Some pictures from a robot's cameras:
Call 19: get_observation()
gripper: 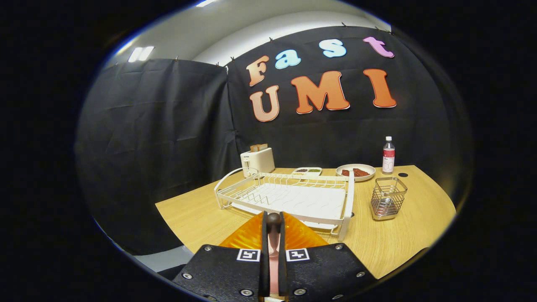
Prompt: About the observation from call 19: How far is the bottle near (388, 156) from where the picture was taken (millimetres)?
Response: 430 millimetres

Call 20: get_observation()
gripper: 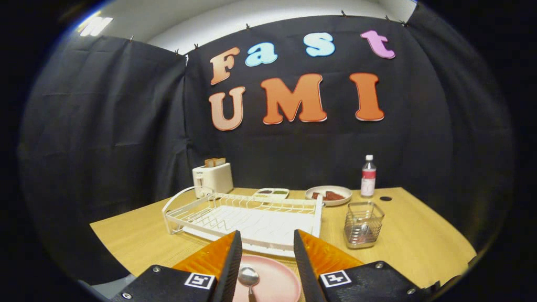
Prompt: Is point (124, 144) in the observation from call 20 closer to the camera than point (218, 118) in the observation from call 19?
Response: Yes

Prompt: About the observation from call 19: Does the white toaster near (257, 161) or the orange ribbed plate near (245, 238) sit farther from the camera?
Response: The white toaster

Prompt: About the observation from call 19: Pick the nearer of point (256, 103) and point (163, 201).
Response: Point (163, 201)

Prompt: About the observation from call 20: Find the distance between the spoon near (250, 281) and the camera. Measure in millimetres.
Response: 192 millimetres

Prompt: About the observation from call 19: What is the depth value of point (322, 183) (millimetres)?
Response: 523 millimetres

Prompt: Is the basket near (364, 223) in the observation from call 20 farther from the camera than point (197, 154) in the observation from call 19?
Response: No

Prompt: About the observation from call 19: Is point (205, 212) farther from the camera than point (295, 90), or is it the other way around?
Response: Point (295, 90)

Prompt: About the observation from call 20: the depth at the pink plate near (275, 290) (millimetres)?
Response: 174 millimetres

